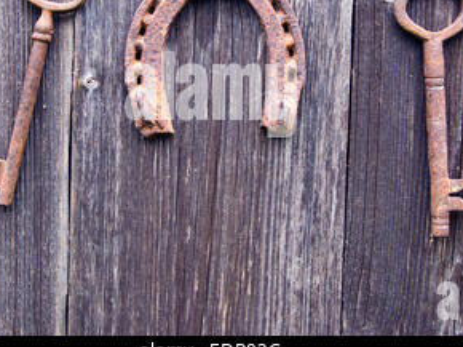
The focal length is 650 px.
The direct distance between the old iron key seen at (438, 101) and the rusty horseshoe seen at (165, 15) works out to 19.0 centimeters.
